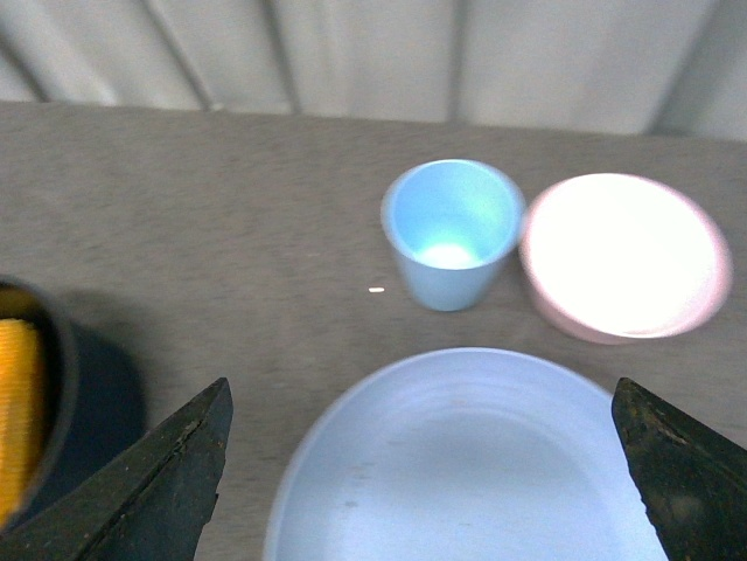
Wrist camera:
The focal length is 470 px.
### Find: distance between gripper tips and the corn. Measure in millimeters. Tell me briefly.
Estimated at 271 mm.

